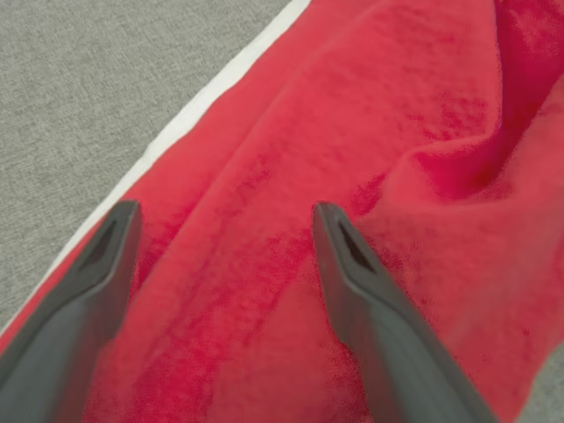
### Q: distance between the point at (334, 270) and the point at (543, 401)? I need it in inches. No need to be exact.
Around 4 inches.

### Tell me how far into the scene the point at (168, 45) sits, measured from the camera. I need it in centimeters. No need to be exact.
Around 17 centimeters.

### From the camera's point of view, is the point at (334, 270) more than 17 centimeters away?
No.

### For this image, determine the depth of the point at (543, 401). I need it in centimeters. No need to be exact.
Around 15 centimeters.

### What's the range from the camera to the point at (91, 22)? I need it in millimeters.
Around 170 millimeters.

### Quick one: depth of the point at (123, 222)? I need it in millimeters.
Around 89 millimeters.

